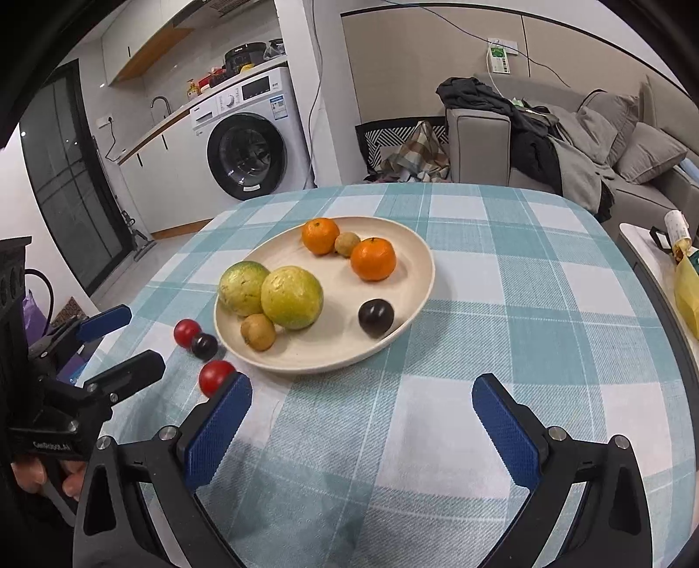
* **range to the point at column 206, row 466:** 6.3 centimeters
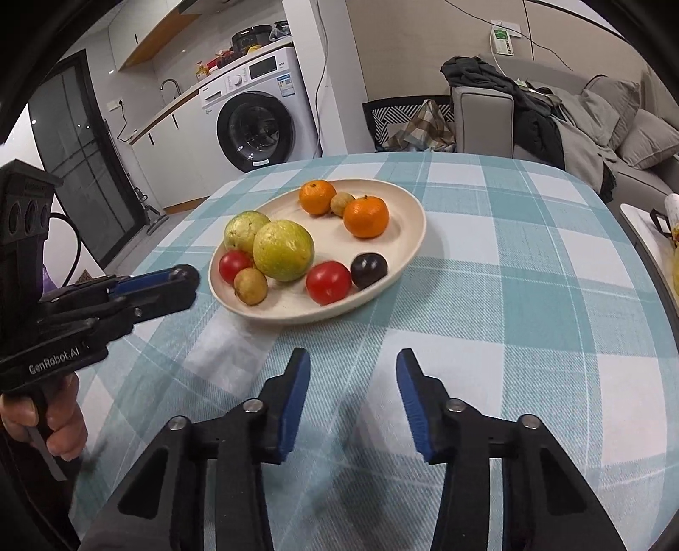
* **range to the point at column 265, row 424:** 7.2 centimeters
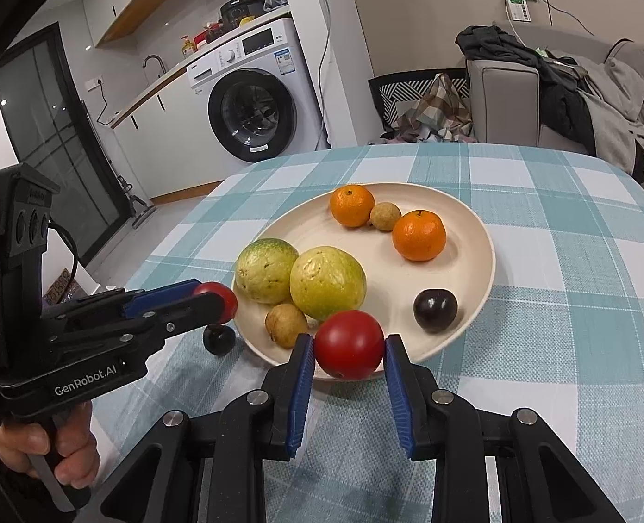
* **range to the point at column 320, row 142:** 116.6 centimeters
